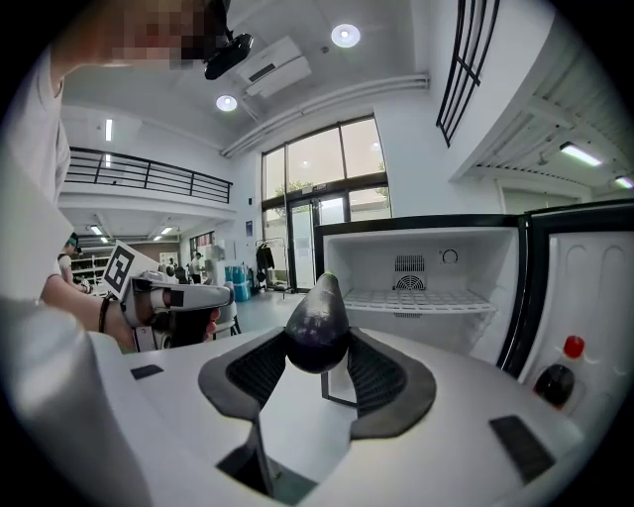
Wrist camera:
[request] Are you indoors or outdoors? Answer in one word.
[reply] Indoors
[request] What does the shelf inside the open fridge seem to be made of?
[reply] It seems to be made of white wire or plastic in a grid.
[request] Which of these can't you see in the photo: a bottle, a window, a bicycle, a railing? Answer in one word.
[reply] Bicycle
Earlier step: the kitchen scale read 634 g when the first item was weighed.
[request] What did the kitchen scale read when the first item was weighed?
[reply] 634 g
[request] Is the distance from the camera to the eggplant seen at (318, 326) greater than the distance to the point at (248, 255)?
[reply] no
